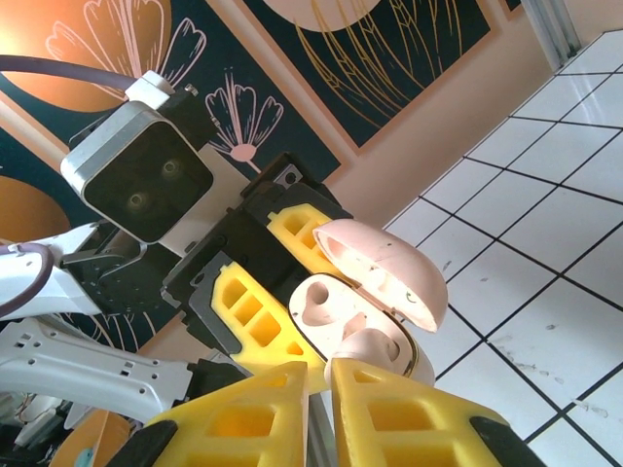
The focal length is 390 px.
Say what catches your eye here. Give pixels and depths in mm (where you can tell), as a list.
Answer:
- lid (389, 268): 105 mm
- shell (331, 303)

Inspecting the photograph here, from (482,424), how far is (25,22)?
0.706 m

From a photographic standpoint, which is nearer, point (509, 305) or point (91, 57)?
point (509, 305)

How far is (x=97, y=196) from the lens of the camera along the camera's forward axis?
14.1 centimetres

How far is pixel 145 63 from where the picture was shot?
0.574m

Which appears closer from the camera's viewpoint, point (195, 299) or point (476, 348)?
point (195, 299)

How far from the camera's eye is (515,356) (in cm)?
36.2

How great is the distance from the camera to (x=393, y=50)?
648mm

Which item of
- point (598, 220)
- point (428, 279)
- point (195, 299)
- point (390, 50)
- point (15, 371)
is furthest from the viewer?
point (390, 50)

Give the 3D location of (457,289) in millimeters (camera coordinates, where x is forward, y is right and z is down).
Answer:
(465, 177, 63)

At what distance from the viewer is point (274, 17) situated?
0.593m

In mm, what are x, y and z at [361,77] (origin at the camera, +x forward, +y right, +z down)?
(653, 86, -273)

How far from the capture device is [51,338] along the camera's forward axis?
38.2 centimetres

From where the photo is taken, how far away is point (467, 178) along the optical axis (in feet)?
1.987

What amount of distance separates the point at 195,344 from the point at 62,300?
1.630 feet

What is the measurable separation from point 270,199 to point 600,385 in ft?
1.007

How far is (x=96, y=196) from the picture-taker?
0.463ft

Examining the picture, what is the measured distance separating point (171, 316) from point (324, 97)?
49.1cm
